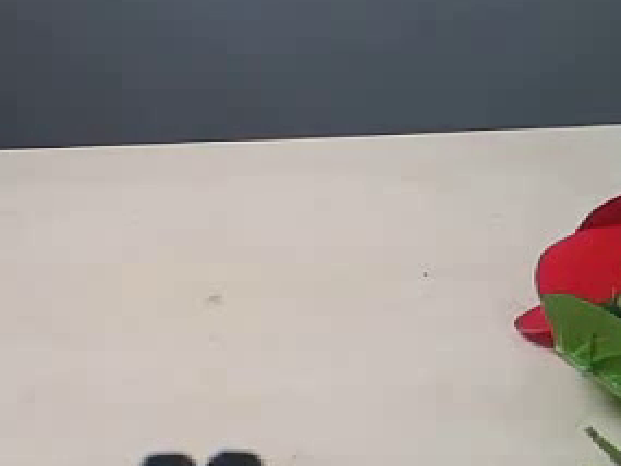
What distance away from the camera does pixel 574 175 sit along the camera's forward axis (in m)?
0.66

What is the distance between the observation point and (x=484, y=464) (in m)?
0.43

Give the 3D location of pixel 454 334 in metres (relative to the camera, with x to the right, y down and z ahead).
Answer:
(0.066, 0.047, 0.506)

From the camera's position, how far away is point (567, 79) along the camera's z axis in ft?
3.20

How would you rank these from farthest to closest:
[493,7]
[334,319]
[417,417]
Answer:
[493,7], [334,319], [417,417]

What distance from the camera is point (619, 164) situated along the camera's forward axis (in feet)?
2.20

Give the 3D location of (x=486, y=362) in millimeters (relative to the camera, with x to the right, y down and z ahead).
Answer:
(77, 58, 487)

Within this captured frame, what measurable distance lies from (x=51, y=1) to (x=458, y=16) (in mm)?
357

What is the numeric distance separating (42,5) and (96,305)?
0.50 metres

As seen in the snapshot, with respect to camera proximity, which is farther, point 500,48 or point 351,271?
point 500,48

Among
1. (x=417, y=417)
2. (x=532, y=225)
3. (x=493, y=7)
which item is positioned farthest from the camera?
(x=493, y=7)

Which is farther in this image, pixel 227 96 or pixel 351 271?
pixel 227 96

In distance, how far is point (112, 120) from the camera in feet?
3.28

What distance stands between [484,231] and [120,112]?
49.6 centimetres

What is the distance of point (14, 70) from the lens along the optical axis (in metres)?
0.98

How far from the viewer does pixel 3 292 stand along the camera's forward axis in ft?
1.77

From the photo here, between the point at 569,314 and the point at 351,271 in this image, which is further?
the point at 351,271

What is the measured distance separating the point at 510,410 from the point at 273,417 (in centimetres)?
9.8

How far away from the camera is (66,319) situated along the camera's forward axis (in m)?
0.52

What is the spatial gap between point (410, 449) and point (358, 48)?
0.58 m

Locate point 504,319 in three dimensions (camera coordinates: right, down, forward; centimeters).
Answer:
(9.0, 4.1, 52.0)

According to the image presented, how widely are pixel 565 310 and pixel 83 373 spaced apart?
8.30 inches

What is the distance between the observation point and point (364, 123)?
1.00m
